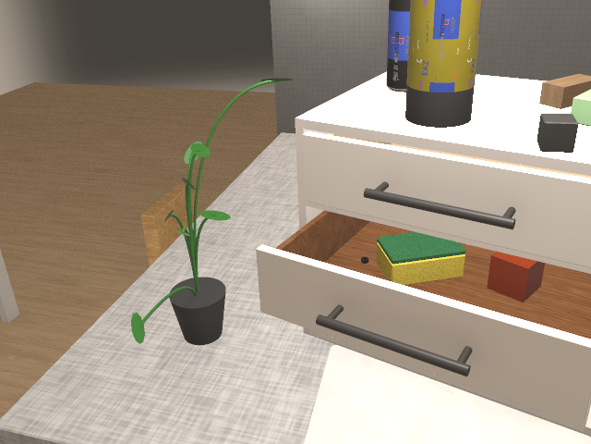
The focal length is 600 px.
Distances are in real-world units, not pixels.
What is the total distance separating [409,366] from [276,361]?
0.180 m

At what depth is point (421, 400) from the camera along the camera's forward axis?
748 millimetres

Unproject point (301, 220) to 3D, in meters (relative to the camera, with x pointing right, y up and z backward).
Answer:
(0.008, 0.002, -0.793)

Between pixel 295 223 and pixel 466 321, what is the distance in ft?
2.126

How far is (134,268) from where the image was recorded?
2.778 m

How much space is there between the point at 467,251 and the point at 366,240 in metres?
0.143

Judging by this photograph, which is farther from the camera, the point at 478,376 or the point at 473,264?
the point at 473,264

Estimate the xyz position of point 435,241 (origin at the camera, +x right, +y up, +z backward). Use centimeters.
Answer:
(18.1, -2.6, -78.1)

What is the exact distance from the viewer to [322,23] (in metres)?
1.526

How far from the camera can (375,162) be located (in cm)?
68.2

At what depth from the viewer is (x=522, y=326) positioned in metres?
0.543

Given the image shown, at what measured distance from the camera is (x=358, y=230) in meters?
0.899

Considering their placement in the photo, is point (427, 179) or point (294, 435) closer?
point (427, 179)

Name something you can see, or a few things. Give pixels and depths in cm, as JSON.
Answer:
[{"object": "block", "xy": [563, 90], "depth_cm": 71.3}, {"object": "cube", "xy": [514, 276], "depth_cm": 71.7}, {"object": "sponge", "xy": [419, 258], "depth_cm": 75.0}]

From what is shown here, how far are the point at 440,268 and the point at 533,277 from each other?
0.358 feet

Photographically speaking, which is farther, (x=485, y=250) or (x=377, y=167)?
(x=485, y=250)

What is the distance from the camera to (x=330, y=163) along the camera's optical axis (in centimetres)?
71.6

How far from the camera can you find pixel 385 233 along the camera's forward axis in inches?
35.07
